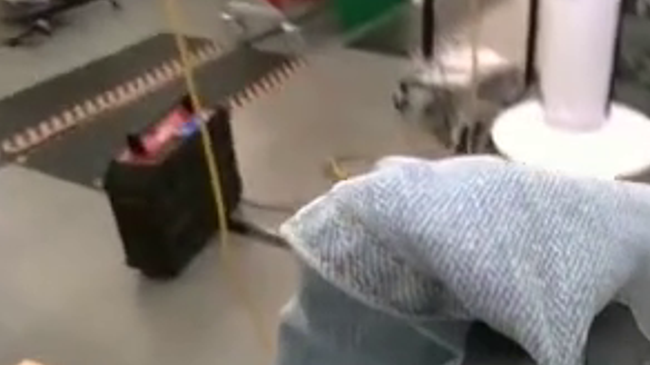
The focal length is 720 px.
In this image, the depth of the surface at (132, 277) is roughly 237.0 centimetres.
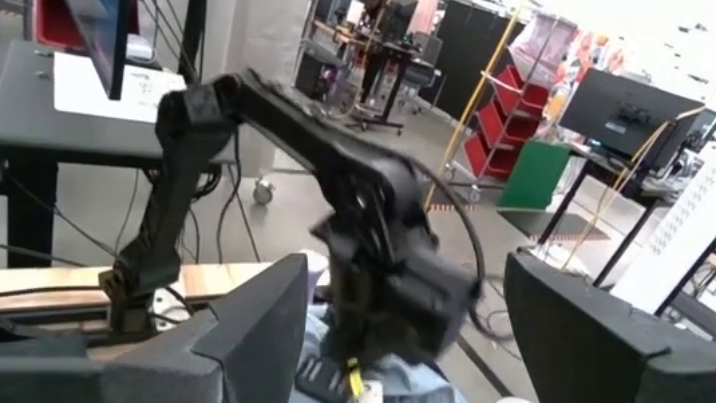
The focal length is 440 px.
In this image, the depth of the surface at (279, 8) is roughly 203.5 centimetres.
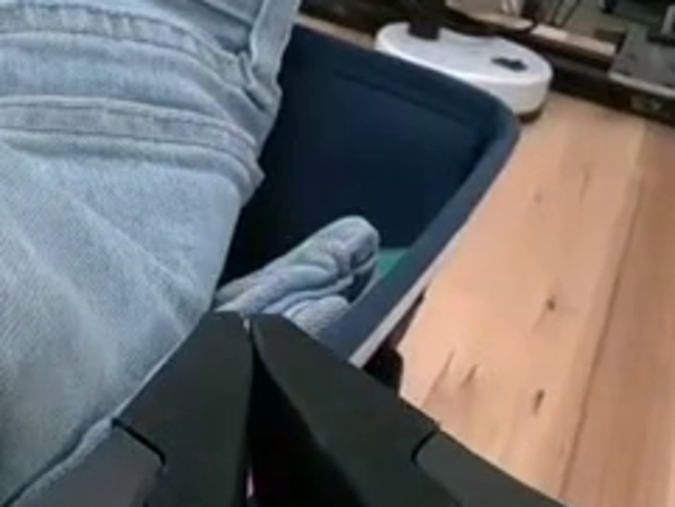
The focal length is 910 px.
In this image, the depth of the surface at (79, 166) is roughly 21.2 centimetres.
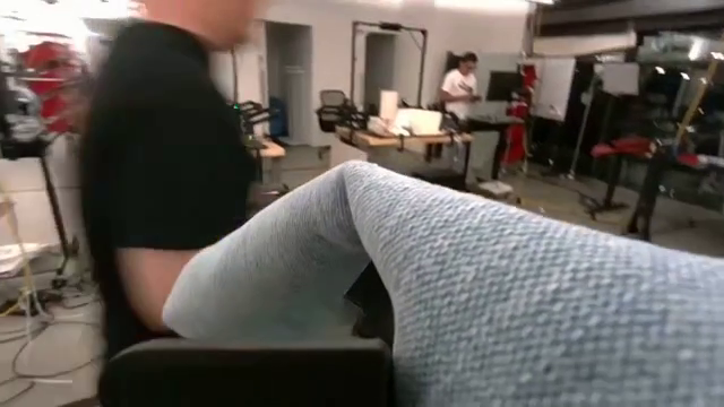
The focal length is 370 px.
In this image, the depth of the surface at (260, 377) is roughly 3.6 centimetres.
